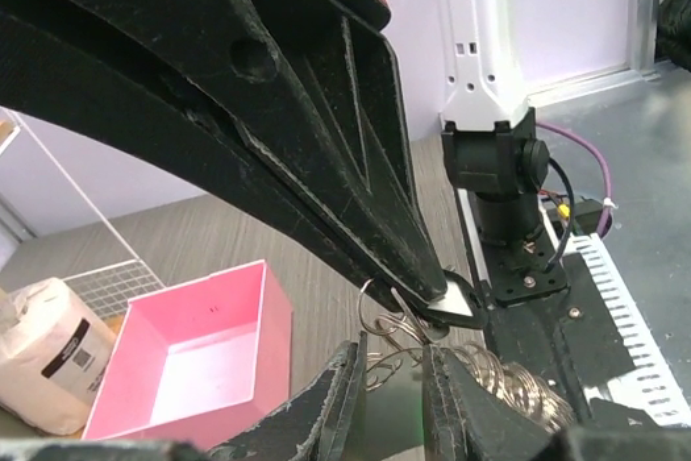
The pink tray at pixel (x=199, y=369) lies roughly 0.442 m from the fingertips.
